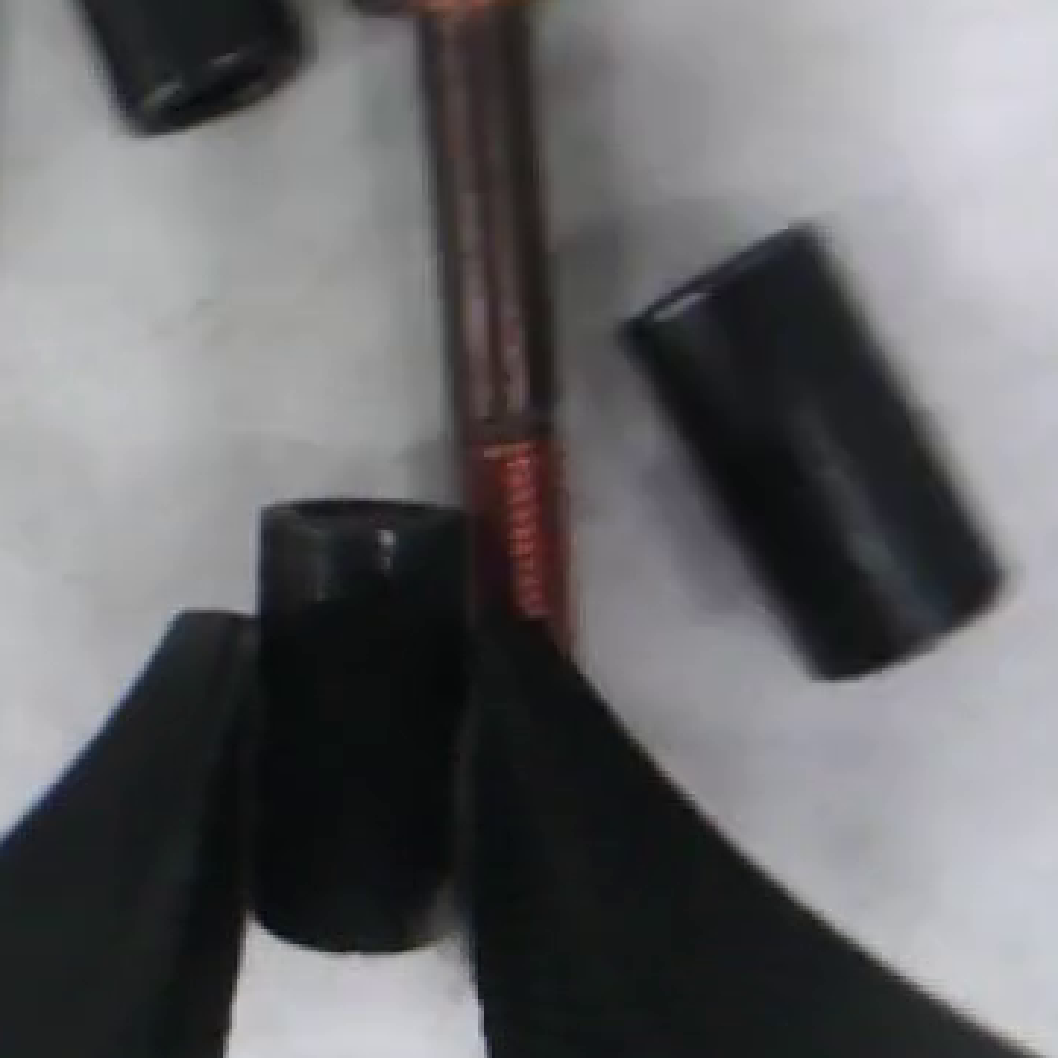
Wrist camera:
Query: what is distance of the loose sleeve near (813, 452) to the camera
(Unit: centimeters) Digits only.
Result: 11.8
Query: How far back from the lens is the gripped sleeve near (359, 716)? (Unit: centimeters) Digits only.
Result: 11.2
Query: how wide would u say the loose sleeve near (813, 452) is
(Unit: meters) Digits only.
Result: 0.018
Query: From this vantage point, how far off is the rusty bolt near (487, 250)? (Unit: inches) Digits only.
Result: 5.0
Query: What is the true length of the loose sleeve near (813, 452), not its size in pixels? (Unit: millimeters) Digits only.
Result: 35
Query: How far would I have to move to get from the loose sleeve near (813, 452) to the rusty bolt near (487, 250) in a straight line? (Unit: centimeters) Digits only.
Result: 3.2
